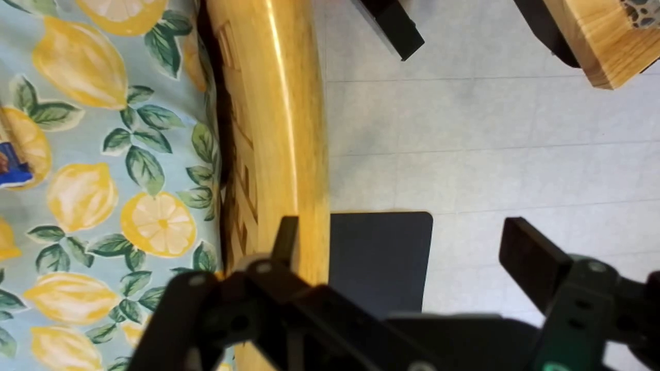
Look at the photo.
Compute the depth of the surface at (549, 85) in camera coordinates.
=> 118.4 centimeters or so.
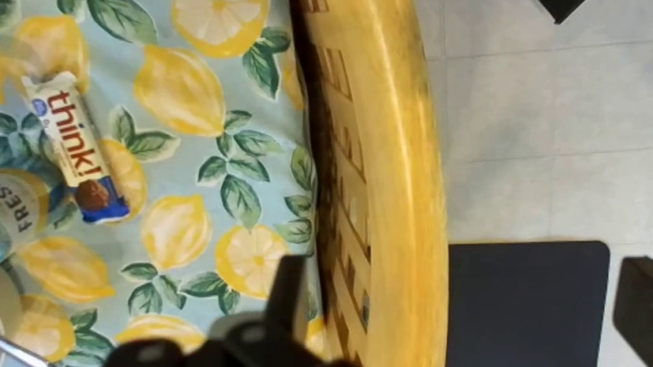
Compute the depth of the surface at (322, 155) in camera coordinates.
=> 60.0 centimeters or so.
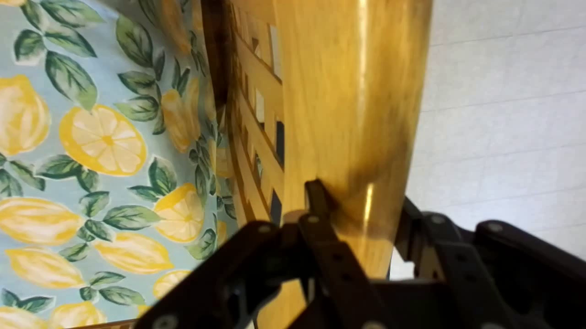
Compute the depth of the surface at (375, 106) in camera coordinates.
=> 11.6 centimeters or so.
